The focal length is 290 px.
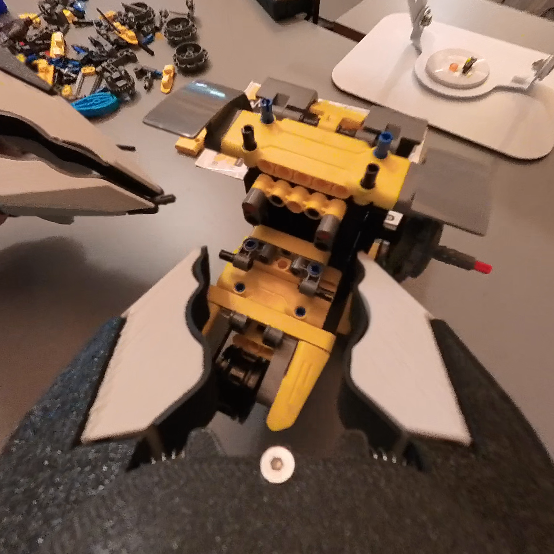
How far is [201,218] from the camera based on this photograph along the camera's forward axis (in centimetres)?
25.3

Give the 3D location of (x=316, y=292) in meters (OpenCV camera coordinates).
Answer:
(0.018, 0.007, 0.129)

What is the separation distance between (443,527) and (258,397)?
84mm

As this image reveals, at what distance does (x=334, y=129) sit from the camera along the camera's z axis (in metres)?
0.125

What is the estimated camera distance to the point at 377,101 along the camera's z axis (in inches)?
11.78

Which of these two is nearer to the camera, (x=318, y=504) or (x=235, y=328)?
(x=318, y=504)

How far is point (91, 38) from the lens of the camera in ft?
1.201

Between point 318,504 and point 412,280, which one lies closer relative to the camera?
point 318,504

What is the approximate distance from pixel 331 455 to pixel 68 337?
0.196 m

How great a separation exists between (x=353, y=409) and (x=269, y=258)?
7.6 cm

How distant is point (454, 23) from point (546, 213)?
27.9 centimetres

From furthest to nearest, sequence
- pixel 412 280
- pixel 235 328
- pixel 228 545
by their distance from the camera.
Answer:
1. pixel 412 280
2. pixel 235 328
3. pixel 228 545

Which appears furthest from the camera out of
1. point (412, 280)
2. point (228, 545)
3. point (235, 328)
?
point (412, 280)

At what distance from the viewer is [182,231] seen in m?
0.248

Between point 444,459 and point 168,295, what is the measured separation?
0.288 feet

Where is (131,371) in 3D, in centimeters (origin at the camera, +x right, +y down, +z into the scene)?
(-3.6, 2.4, 7.4)

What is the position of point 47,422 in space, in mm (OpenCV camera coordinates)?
(-48, 31, 63)

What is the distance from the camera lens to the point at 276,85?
0.439ft

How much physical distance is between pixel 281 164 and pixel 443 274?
171 mm

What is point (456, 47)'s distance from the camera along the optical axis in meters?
0.324

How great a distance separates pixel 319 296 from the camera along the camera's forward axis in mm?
131

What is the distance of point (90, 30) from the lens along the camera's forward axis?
1.253 ft
